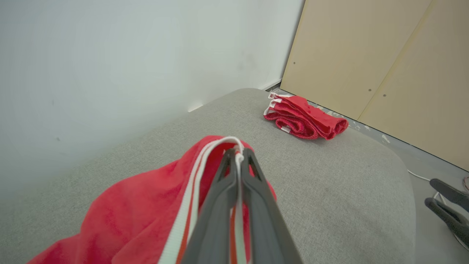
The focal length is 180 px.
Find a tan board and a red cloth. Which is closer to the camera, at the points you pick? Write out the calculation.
Tan board: pixel (354, 33), depth: about 100.6 cm
Red cloth: pixel (302, 120), depth: about 36.4 cm
Depths: 36.4 < 100.6
Closer to the camera: red cloth
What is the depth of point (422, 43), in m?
0.864
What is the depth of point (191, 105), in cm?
74.6
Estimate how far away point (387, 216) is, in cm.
26.2
